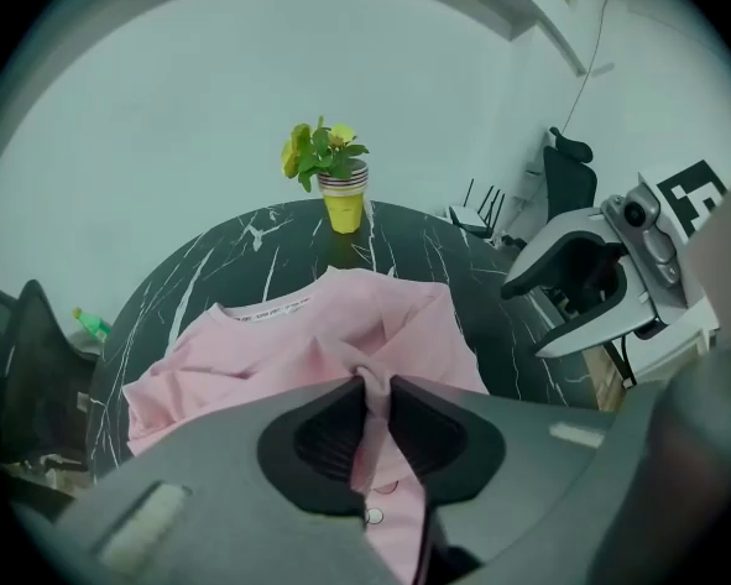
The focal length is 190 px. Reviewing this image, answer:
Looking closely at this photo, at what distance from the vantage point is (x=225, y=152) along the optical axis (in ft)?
1.28

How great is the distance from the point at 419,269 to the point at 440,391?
0.20 m

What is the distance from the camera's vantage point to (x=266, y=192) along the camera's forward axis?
0.54 metres

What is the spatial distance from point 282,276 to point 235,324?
0.298 feet

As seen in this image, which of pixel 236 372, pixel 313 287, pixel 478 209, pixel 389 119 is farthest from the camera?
pixel 478 209

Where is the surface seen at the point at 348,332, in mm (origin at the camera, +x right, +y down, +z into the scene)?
(-18, 41, 191)

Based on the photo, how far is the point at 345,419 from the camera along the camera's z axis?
0.08 metres

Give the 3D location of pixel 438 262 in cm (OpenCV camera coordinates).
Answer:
(11.1, -4.5, 26.9)

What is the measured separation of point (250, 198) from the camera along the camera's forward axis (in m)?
0.53

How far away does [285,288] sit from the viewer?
0.24 metres

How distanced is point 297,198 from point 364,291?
1.860 feet

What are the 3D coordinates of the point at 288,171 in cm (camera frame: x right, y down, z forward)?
(-10.0, -15.5, 20.5)

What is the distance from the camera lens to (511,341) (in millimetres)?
194

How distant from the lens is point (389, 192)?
2.514 feet

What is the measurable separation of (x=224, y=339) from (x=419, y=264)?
0.27 metres

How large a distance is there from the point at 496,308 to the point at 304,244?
0.30 metres

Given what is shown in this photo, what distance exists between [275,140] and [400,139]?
17.68 inches

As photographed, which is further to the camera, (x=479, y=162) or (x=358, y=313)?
(x=479, y=162)

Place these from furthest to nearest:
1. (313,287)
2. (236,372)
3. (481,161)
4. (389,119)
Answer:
(481,161), (389,119), (313,287), (236,372)

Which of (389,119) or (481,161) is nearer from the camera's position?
(389,119)

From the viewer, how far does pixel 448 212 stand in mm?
938

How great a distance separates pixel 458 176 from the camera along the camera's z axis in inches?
31.46

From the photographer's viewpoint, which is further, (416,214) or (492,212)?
(492,212)
